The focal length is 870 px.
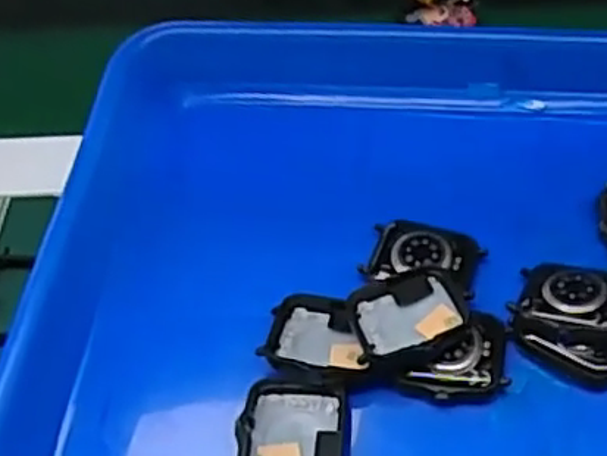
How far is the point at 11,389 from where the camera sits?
1.059 ft

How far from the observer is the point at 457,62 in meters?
0.418

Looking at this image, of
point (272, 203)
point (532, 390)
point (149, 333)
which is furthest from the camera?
point (272, 203)

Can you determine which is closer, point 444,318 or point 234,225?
point 444,318

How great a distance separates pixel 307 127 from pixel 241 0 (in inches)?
30.52

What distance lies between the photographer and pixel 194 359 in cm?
37.3

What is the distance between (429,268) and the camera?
1.105ft

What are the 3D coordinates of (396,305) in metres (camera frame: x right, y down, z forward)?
(0.036, 0.030, 0.333)

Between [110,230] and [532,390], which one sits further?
[110,230]

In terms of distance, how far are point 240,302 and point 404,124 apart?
0.118 meters

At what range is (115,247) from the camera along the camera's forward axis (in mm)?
367

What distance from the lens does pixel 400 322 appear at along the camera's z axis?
32.7cm

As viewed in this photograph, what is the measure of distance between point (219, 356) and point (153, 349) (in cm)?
2.9

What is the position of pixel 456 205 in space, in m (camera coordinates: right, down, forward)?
(0.071, -0.011, 0.400)

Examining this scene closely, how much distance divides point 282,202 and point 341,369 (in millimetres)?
113

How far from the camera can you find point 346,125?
0.418 meters

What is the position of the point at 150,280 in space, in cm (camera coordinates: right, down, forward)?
(-6.3, 2.2, 37.3)

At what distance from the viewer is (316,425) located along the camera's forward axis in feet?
1.040

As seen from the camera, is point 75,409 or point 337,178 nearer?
point 75,409

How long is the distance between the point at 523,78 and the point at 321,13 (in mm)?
795

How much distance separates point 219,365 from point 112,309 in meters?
0.051

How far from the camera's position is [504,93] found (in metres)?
0.419

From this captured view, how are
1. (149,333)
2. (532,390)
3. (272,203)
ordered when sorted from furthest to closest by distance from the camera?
1. (272,203)
2. (149,333)
3. (532,390)
